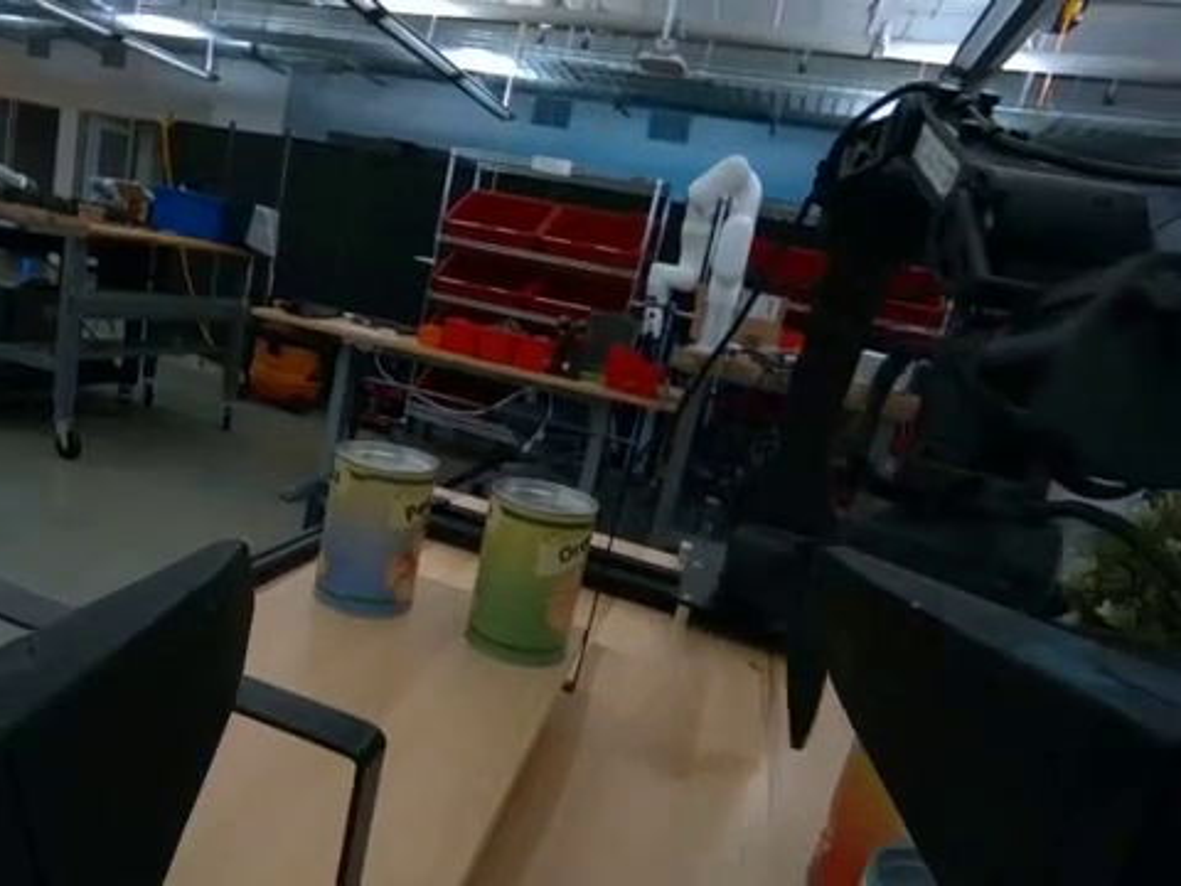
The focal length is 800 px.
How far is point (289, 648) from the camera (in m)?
0.463
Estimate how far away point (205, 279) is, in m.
4.248
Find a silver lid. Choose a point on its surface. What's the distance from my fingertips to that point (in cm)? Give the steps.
Where the fingertips would meet: pixel (551, 589), depth ≈ 11.0 cm
Silver lid: pixel (540, 495), depth ≈ 48.8 cm
Ahead = object depth − fingertip depth = 48.8 − 11.0 = 37.8 cm
Right of the fingertips ≈ 2.8 cm
Down from the fingertips ≈ 0.9 cm
Total distance = √(ahead² + right² + down²) = √(37.8² + 2.8² + 0.9²) = 37.9 cm
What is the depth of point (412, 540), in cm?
51.0
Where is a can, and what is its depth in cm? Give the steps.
Location: (382, 481)
Opposite edges: (327, 521), (421, 537)
Apparent size = √((421 − 327)² + (537 − 521)²) = 95 px
Physical size ≈ 6.1 cm
Depth = focal length × physical size ÷ apparent size = 800 × 6.1 ÷ 95 = 51.4 cm
